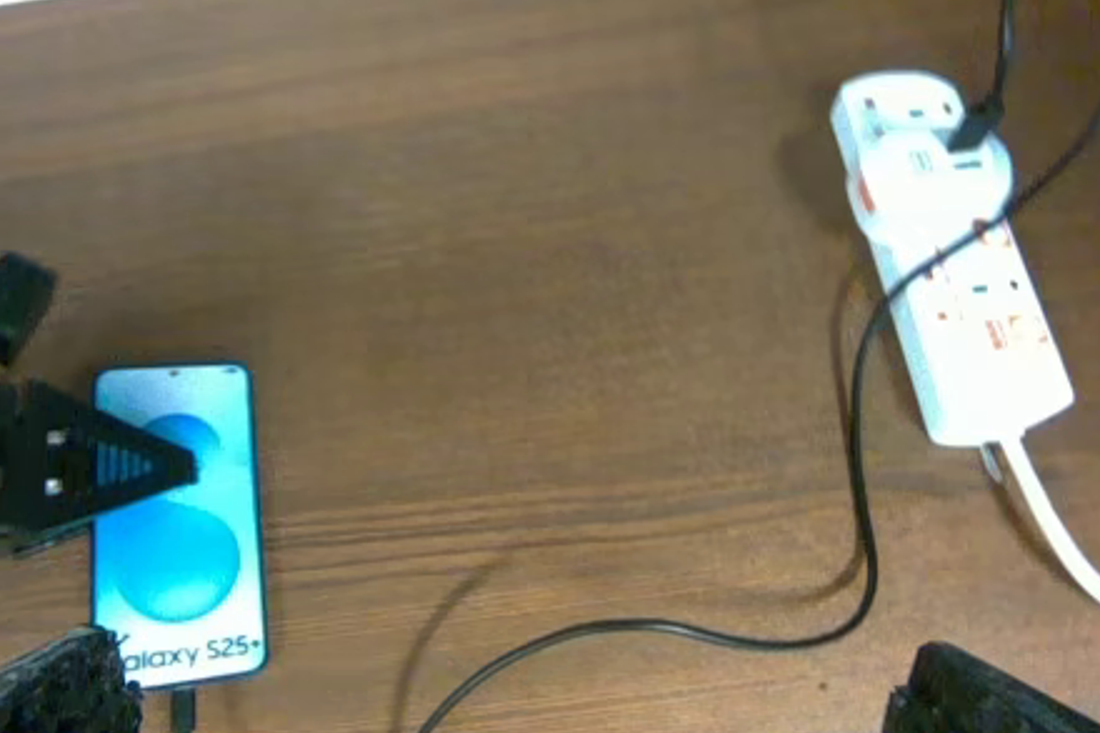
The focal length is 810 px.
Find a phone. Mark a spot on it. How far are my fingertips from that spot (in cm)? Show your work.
Where the fingertips would meet: at (518, 676), depth: about 9.5 cm
Phone: at (181, 571), depth: about 37.4 cm
Forward = object depth - fingertip depth = 37.4 - 9.5 = 27.9 cm
Right of the fingertips: about -15.7 cm
Down from the fingertips: about 5.5 cm
Distance = sqrt(forward^2 + right^2 + down^2) = sqrt(27.9^2 + (-15.7)^2 + 5.5^2) = 32.5 cm
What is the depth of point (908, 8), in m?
0.500
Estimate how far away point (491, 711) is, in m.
0.368
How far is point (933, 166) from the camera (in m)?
0.388
